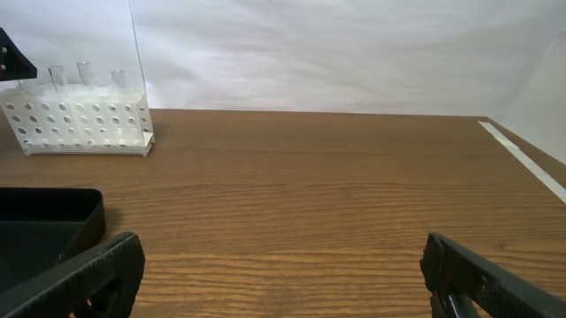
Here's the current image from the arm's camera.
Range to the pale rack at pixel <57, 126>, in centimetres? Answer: 41.8
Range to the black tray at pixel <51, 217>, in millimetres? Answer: 317
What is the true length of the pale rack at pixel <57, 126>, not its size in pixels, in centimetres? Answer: 19.2
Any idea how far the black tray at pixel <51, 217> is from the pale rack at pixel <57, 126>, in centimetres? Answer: 16.8
